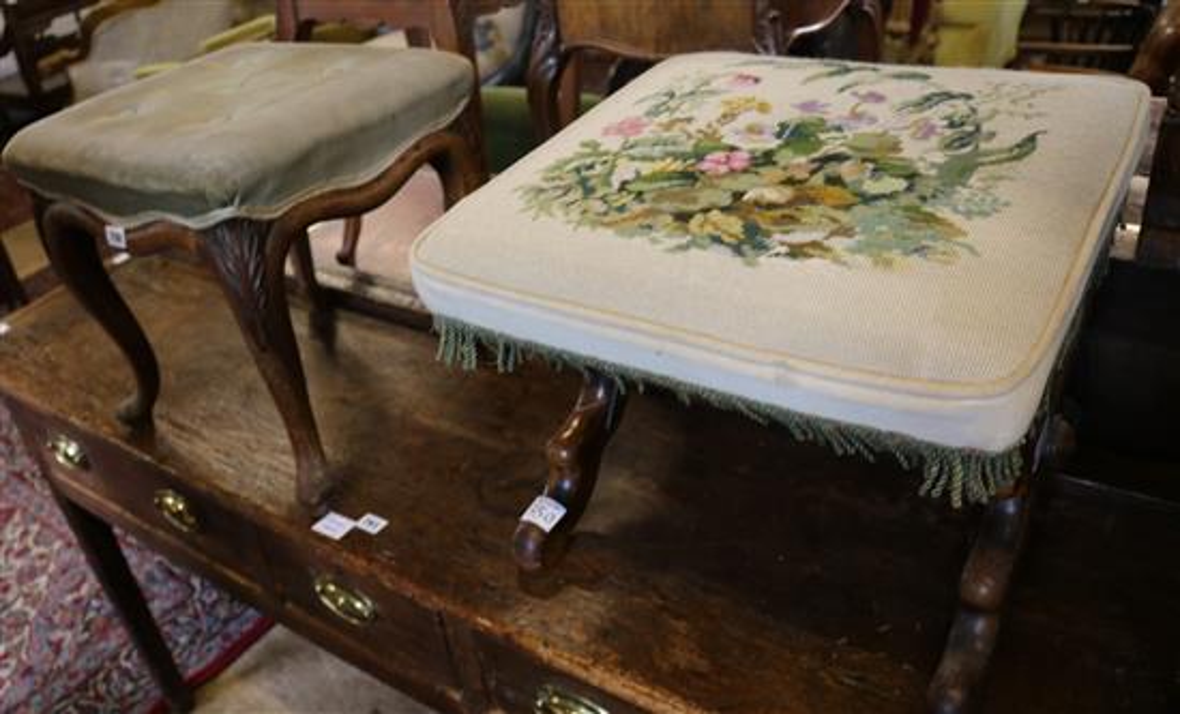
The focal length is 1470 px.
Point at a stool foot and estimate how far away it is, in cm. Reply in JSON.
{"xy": [271, 337], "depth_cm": 148.1}
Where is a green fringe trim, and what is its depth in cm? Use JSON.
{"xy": [803, 427], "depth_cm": 112.5}
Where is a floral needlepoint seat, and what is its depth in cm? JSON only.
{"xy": [807, 247], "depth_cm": 112.4}
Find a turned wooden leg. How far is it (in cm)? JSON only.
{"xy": [992, 575], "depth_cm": 120.0}
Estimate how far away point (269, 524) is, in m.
1.586
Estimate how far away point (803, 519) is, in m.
1.488
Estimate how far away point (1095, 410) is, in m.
1.672
